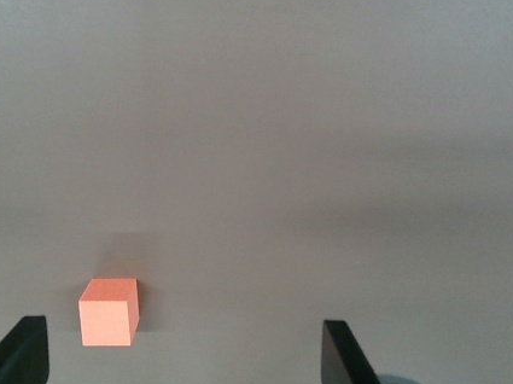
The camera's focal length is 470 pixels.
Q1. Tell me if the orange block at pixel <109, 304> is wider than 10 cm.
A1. No

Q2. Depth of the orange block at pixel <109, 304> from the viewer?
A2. Depth: 56.7 cm.

